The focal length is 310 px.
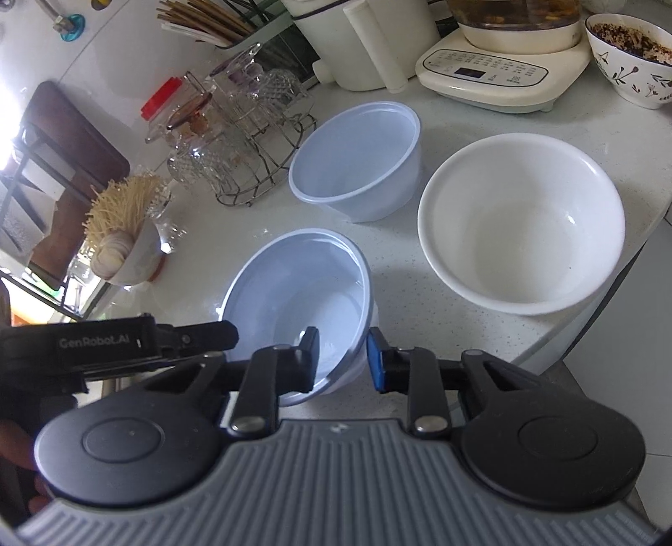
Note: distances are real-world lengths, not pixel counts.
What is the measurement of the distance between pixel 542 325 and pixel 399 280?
103 mm

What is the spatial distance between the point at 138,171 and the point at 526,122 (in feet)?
2.073

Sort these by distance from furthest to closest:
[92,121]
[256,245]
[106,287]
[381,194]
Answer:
[106,287], [92,121], [256,245], [381,194]

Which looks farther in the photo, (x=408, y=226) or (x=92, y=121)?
(x=92, y=121)

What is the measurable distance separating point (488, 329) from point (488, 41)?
0.278m

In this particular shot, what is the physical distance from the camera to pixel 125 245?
330 millimetres

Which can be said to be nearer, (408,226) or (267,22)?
(408,226)

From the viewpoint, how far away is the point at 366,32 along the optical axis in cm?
24.5

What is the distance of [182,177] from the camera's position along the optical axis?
1.127 ft

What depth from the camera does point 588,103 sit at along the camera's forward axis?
0.200 m

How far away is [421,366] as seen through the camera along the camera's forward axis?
0.083m

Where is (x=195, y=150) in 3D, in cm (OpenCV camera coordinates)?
(-16.2, -11.7, 30.0)

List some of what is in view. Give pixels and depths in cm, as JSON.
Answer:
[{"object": "white ceramic bowl", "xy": [521, 223], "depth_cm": 18.7}, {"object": "pale blue plastic bowl", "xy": [294, 290], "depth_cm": 21.3}]

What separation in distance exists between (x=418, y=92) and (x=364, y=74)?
0.243ft

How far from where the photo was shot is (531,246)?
17.6 cm

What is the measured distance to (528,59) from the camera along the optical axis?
0.214m

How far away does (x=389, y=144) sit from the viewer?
0.271 metres

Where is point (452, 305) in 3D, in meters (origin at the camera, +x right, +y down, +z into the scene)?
(0.069, 0.030, 0.187)
